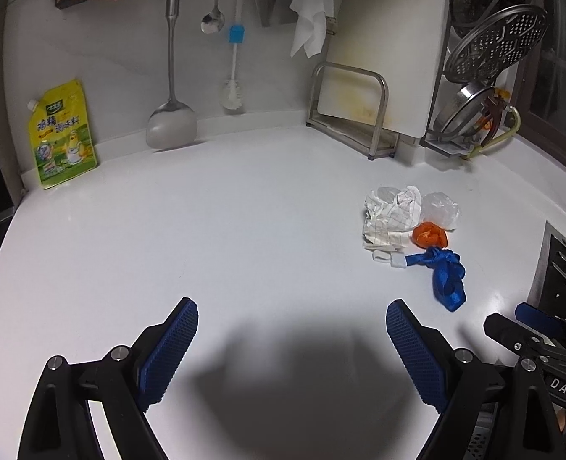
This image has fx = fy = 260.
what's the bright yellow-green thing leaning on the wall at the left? It's a seasoning pouch with a spout cap.
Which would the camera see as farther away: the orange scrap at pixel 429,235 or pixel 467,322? orange scrap at pixel 429,235
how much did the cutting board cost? can't tell from the photo
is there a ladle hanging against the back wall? yes, there is
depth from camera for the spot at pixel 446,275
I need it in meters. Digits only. 0.219
